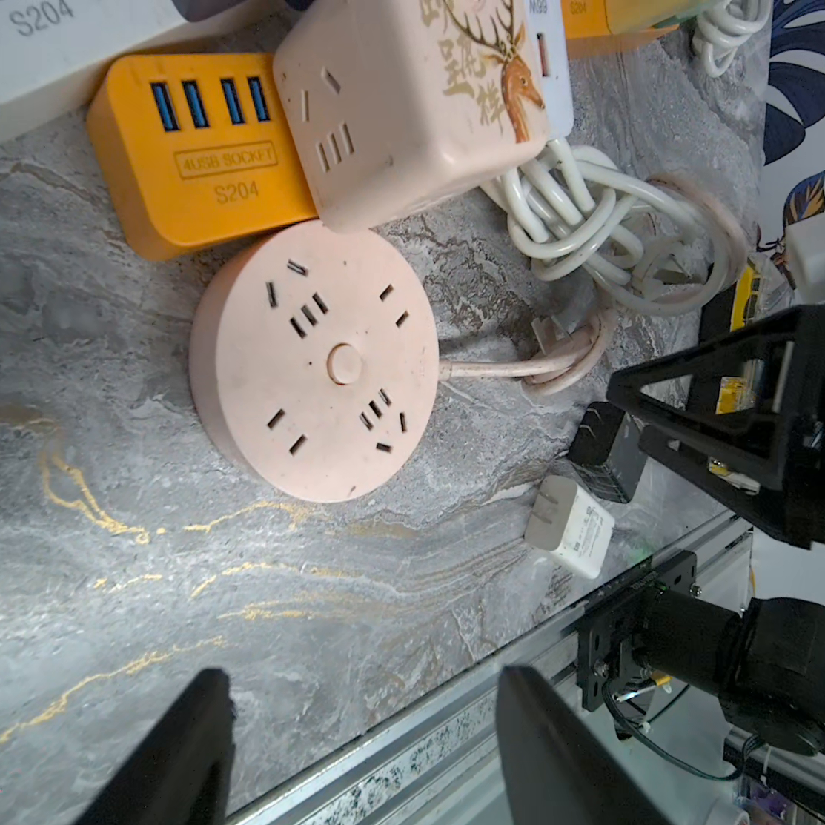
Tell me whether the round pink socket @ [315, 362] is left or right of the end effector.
left
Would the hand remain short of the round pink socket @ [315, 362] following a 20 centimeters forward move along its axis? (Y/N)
N
